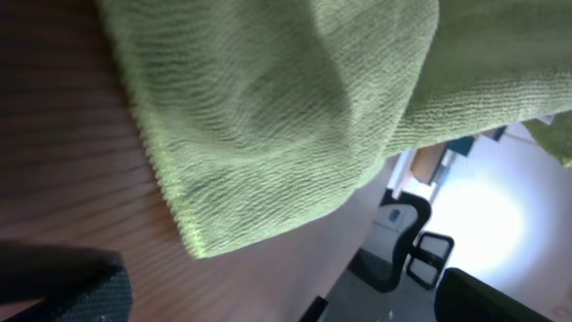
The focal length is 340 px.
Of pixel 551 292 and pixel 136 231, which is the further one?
pixel 551 292

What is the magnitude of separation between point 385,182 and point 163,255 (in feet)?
2.097

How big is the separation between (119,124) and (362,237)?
73.4cm

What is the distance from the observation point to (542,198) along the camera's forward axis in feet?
9.478

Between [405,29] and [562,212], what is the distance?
141.00 inches

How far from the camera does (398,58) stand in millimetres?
124

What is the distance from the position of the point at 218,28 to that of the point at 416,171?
115.7cm

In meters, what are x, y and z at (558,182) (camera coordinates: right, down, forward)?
(2.310, 0.183, 2.854)

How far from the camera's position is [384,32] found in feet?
0.388

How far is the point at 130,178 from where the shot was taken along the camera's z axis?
0.279ft

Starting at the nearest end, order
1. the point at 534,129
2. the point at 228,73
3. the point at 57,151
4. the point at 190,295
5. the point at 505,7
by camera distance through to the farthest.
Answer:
the point at 57,151 < the point at 228,73 < the point at 190,295 < the point at 505,7 < the point at 534,129

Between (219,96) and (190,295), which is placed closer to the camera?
(219,96)

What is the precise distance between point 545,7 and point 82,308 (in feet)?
0.728

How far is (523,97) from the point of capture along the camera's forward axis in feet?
0.473

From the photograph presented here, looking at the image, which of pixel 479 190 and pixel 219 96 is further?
pixel 479 190

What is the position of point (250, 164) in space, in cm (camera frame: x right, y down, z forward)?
(-1.2, 0.1, 10.8)

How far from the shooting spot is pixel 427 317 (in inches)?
123.71

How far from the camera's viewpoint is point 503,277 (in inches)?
117.39

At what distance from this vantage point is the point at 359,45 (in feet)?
0.372

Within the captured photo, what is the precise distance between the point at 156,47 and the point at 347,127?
6.6 centimetres

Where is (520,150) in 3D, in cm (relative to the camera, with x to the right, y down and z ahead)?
(206.9, -9.2, 297.3)

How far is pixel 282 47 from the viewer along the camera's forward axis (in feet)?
0.321

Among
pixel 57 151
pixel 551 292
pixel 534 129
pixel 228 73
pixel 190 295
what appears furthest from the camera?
pixel 551 292
